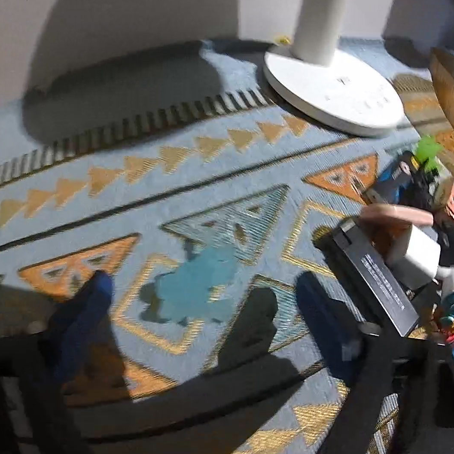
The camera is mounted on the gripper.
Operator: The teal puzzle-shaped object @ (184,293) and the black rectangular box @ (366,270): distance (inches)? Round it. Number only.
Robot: 4
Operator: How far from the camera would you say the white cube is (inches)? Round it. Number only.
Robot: 4
